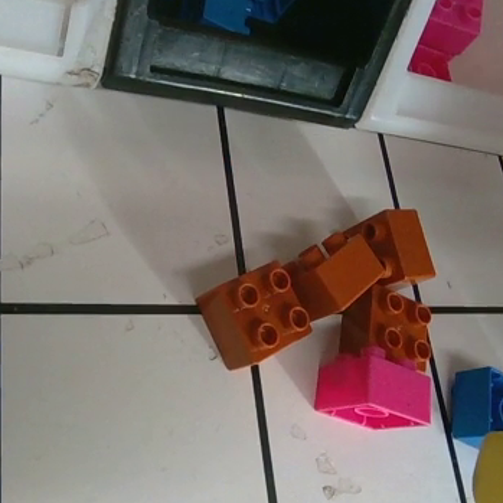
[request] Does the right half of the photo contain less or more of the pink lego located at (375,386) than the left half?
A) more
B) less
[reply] A) more
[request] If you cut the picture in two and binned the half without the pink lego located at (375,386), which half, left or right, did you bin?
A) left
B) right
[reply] A) left
